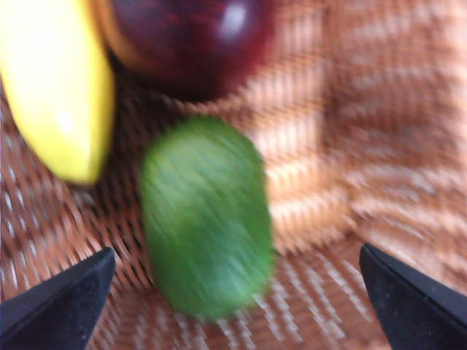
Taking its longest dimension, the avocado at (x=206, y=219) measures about 77 millimetres.
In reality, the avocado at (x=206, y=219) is 49 millimetres wide.
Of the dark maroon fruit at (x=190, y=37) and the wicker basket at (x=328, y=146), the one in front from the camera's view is the dark maroon fruit.
